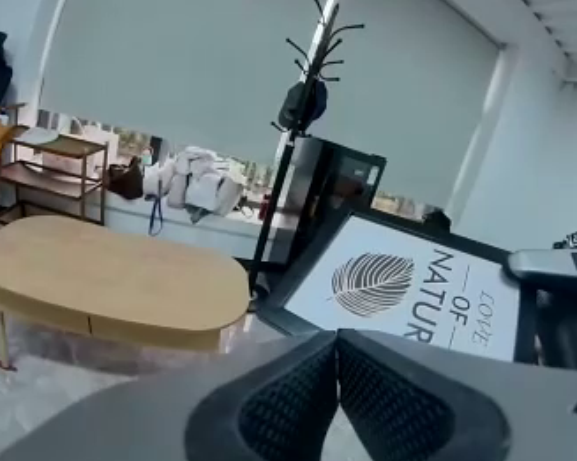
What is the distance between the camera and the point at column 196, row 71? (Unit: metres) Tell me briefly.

About 1.53 m from the camera.

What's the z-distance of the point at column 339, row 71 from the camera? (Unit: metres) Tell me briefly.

Close to 1.61 m.

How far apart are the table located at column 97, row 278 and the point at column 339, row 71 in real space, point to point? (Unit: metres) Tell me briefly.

1.78 m or so.

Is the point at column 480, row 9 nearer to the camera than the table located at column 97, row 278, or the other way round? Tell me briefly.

It's the table located at column 97, row 278.

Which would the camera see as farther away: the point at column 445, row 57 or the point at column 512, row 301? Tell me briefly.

The more distant is the point at column 445, row 57.

